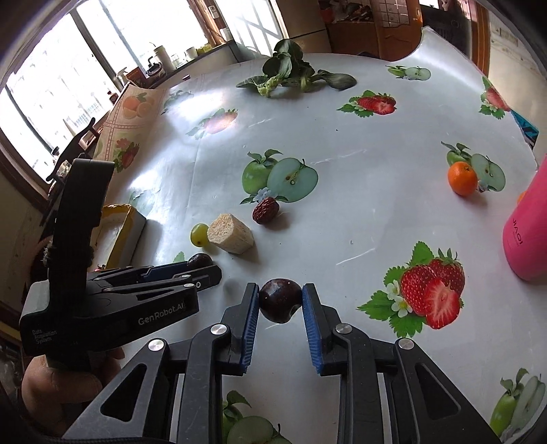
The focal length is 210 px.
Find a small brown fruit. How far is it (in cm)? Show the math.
Location: (265, 211)
Edge pixels: (255, 221), (276, 200)
Apparent size = sqrt((276 - 255)**2 + (221 - 200)**2) = 30 px
Physical size ~ 2.9 cm
Distance from the camera = focal length * physical size / apparent size = 210 * 2.9 / 30 = 20.3 cm
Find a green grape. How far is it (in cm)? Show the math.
Location: (198, 235)
Edge pixels: (199, 223), (199, 247)
Apparent size = 247 - 223 = 24 px
Physical size ~ 2.6 cm
Distance from the camera = focal length * physical size / apparent size = 210 * 2.6 / 24 = 22.8 cm
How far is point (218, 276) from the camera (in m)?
0.20
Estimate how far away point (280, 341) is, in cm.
15.4
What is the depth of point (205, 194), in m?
0.26
